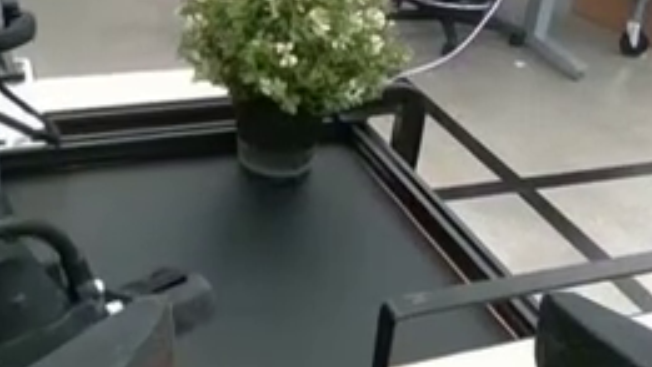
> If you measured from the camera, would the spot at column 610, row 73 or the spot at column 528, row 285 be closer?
the spot at column 528, row 285
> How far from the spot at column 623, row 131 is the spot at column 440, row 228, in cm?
245 cm
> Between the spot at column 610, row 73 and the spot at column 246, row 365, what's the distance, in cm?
314 cm
